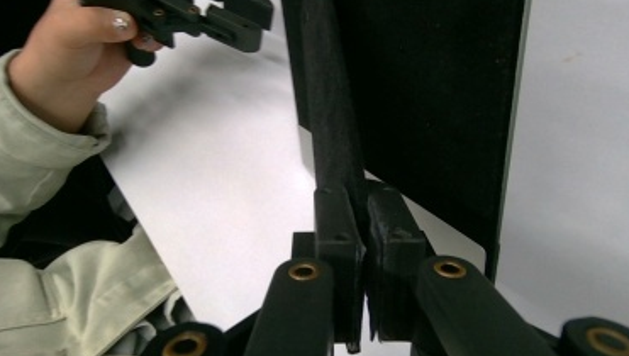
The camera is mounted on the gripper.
> the surface at column 128, row 255 vs the surface at column 611, row 155, which is further away
The farther one is the surface at column 128, row 255.
> How far does the surface at column 58, row 65 lie from the point of view of this shot?
Maybe 31.1cm.
> Looking at this photo, is the surface at column 12, row 97 or the surface at column 538, row 256 farther from where the picture was taken?
The surface at column 12, row 97 sits farther back.
